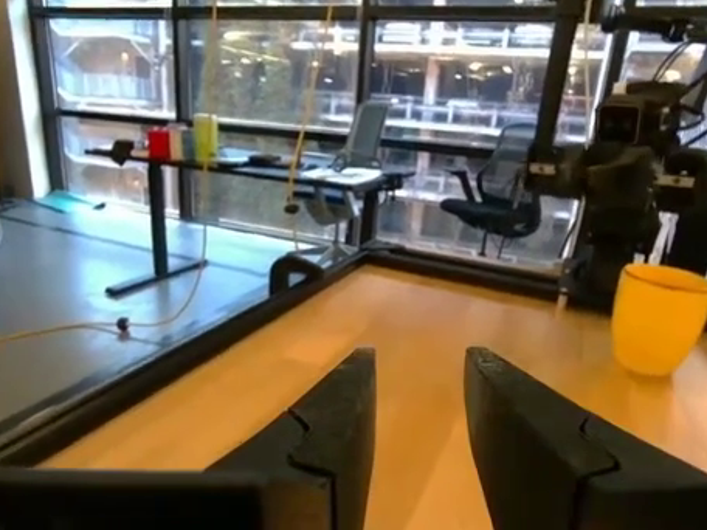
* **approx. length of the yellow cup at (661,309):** 12.1 cm
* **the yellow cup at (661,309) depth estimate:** 49.6 cm
